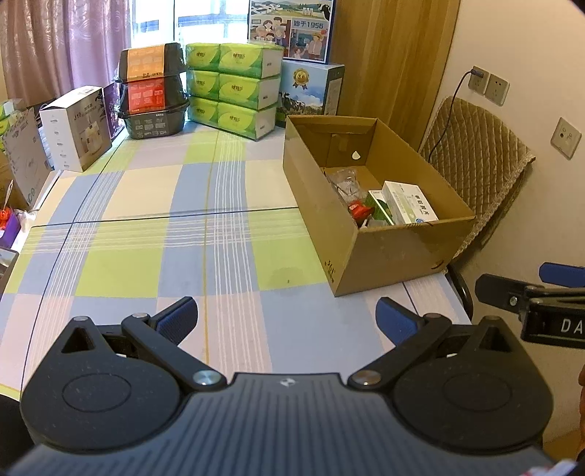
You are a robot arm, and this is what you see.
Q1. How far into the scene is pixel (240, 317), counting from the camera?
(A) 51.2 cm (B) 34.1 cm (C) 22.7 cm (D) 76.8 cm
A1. B

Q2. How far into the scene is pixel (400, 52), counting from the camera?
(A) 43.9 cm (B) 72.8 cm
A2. B

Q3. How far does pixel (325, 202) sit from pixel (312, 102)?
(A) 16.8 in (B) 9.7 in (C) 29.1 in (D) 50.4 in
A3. A

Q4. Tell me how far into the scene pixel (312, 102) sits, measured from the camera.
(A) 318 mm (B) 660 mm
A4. B

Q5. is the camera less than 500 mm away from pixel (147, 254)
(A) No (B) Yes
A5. B

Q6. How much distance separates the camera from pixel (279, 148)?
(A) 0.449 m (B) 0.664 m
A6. B

